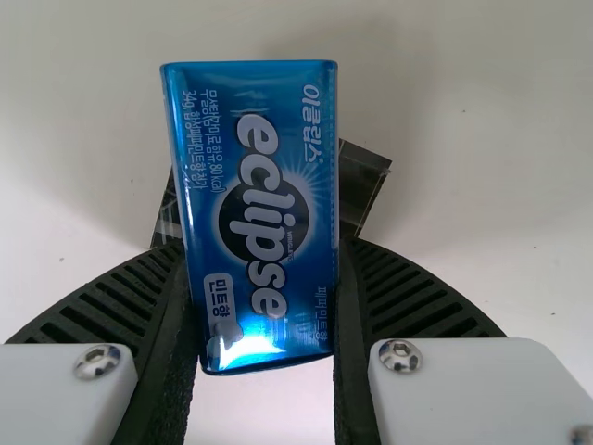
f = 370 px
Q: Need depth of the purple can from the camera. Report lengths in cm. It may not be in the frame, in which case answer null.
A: null
Q: Does this frame include the blue box? (Y/N)
A: Y
